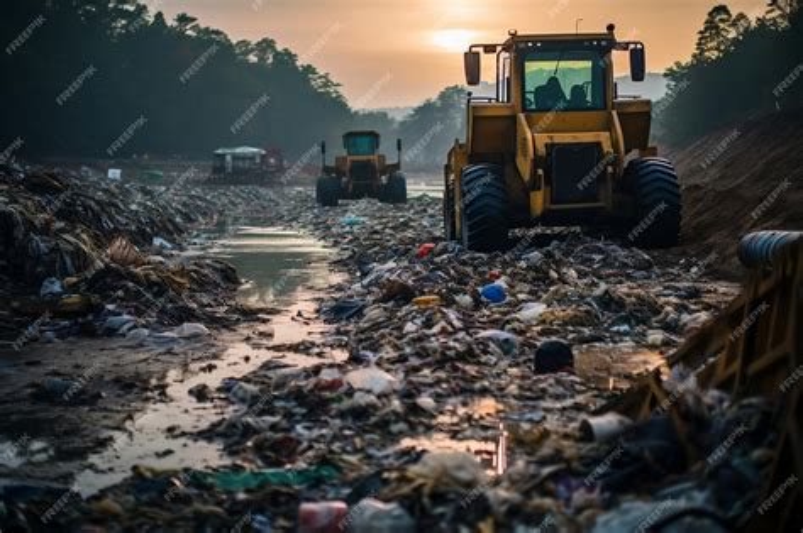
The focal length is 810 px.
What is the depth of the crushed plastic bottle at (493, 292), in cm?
800.4
